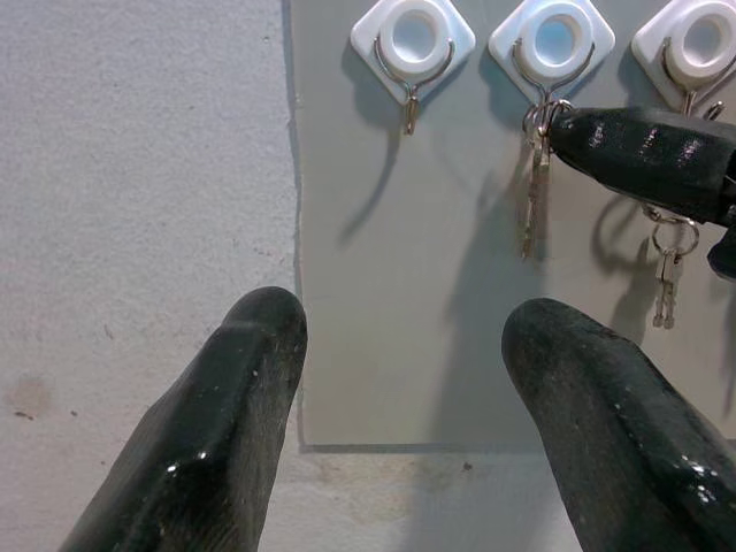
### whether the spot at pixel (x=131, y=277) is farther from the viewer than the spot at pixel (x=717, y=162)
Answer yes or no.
yes

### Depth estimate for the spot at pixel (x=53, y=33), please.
about 19.6cm

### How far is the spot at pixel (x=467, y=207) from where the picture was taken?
about 21.6cm

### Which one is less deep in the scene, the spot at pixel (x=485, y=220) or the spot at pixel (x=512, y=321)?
the spot at pixel (x=512, y=321)

